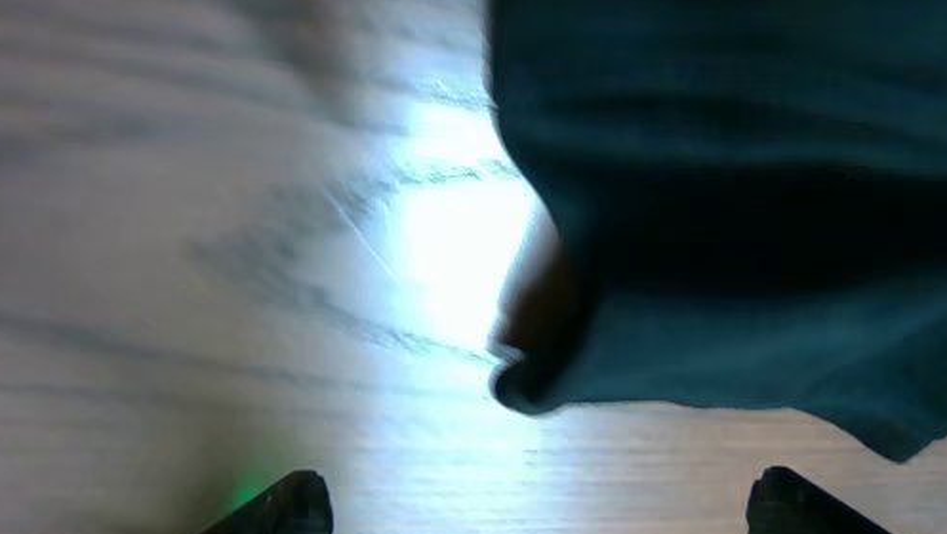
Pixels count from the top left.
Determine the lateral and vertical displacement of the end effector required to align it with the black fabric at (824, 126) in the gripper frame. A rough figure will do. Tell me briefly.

Just 7 cm to the right and 4 cm up.

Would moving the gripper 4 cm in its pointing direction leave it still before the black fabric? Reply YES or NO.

YES

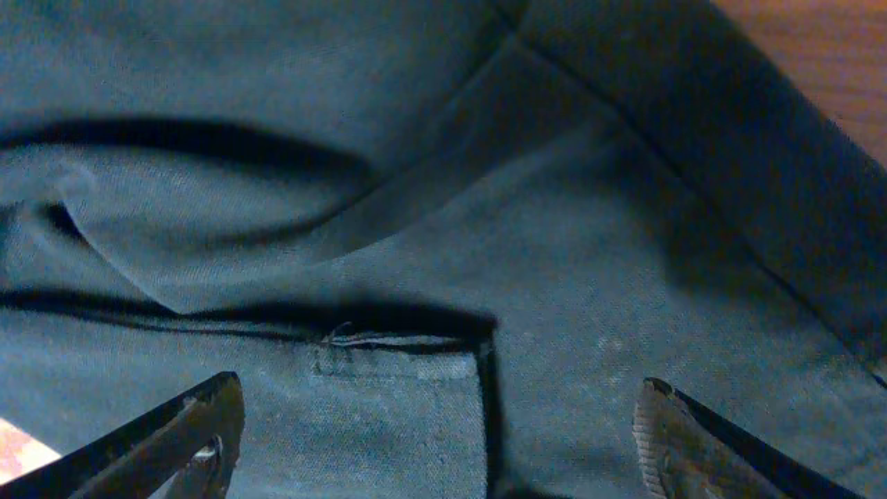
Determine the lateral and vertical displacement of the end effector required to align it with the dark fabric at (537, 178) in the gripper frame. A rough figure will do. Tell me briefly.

Just 3 cm to the right and 4 cm up.

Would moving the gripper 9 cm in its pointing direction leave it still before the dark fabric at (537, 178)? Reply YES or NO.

NO

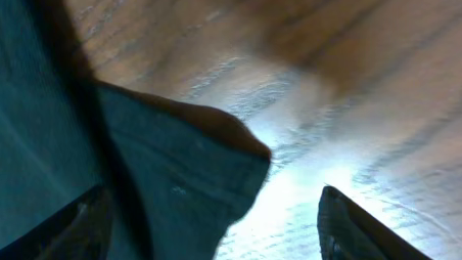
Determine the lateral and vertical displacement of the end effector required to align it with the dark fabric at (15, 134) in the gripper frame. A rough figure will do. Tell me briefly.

Just 8 cm to the left and 0 cm up.

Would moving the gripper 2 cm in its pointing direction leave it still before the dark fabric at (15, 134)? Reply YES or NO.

YES

